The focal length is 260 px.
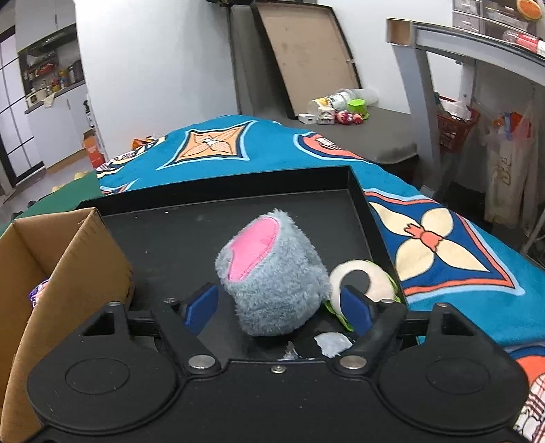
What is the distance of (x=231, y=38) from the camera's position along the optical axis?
4.335ft

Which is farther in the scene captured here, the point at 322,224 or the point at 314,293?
the point at 322,224

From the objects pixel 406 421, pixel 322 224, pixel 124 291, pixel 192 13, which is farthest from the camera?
pixel 192 13

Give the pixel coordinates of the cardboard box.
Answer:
(64, 267)

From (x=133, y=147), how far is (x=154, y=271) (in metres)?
1.266

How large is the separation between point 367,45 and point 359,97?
0.785ft

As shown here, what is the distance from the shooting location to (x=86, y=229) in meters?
0.161

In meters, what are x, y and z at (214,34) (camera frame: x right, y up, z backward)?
(-0.366, 1.165, -1.266)

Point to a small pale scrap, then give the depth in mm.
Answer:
[331, 343], 143 mm

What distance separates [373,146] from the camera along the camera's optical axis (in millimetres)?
487

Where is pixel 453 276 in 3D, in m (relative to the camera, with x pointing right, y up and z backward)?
(0.176, -0.053, -0.202)

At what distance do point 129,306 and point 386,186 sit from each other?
0.334 metres

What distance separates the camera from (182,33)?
1.154 m

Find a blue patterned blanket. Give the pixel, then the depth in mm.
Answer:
(444, 240), 235 mm

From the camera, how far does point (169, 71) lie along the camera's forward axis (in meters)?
1.259

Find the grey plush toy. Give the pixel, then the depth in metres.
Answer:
(271,271), 0.152 metres

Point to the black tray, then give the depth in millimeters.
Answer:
[236,219], 300 millimeters

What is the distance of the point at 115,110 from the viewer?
1203 mm

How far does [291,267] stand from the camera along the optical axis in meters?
0.155

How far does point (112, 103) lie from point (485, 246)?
1671mm

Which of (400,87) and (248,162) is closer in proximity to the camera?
(248,162)

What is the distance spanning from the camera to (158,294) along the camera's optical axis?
0.744 feet
